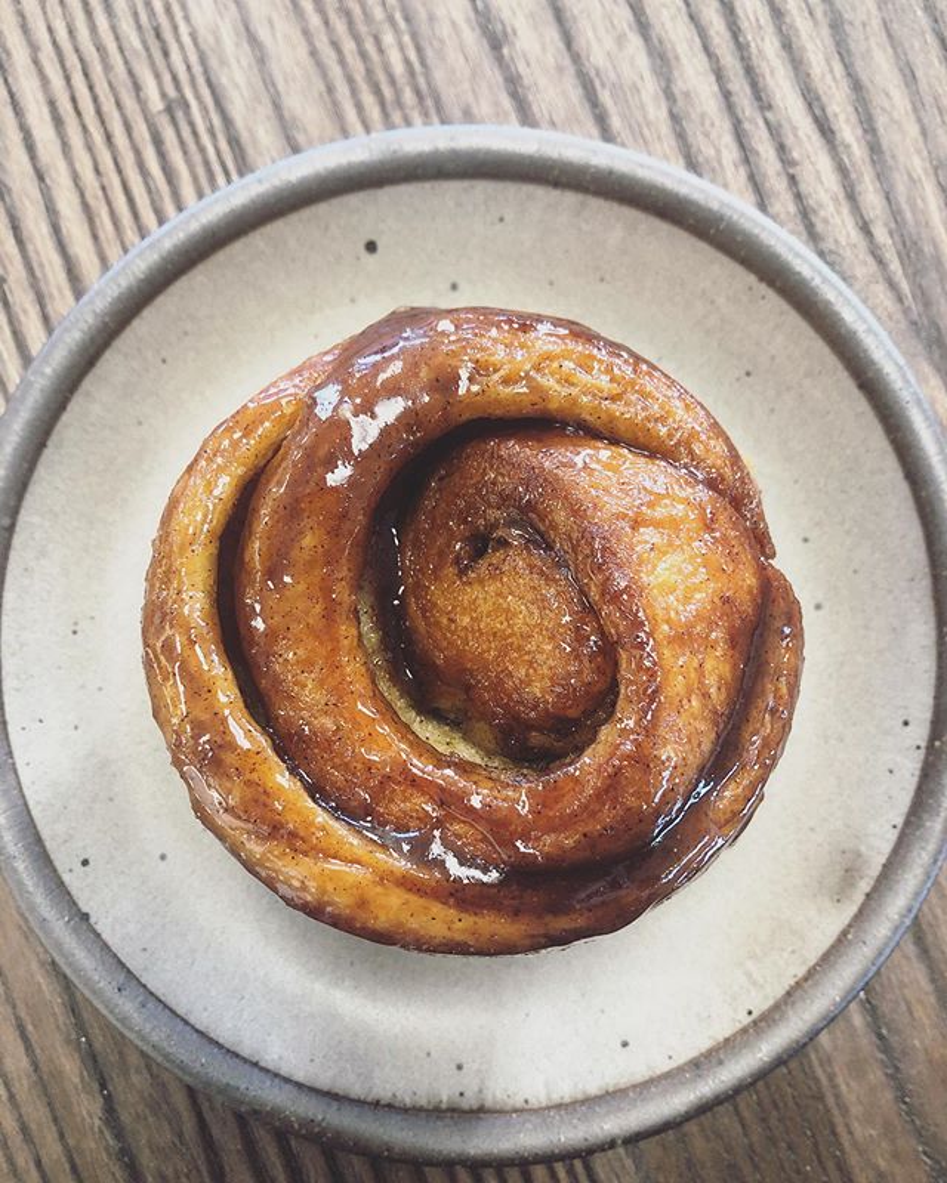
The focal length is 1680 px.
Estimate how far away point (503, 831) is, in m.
0.263
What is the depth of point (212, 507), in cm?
27.3
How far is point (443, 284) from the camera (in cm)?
32.3
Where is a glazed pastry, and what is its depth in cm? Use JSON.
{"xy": [472, 632], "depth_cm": 27.6}
